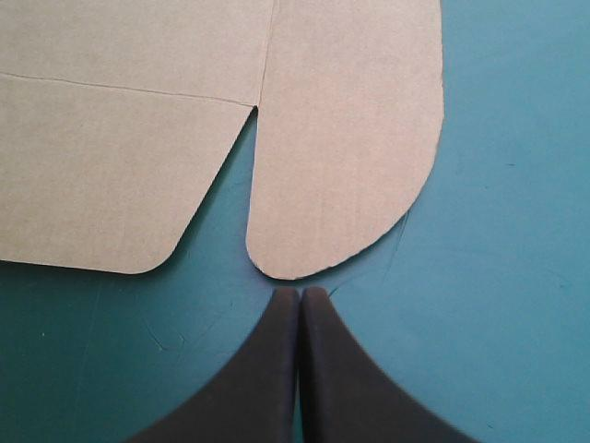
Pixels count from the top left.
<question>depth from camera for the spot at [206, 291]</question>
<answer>20.8 cm.</answer>
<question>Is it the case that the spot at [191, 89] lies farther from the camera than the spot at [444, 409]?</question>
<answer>Yes.</answer>
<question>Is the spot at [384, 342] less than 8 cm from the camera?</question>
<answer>No.</answer>
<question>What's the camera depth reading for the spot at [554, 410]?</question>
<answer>18.4 cm.</answer>
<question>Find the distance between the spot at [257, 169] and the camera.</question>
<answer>22.5 cm.</answer>
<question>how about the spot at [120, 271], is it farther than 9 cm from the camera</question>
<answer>Yes.</answer>
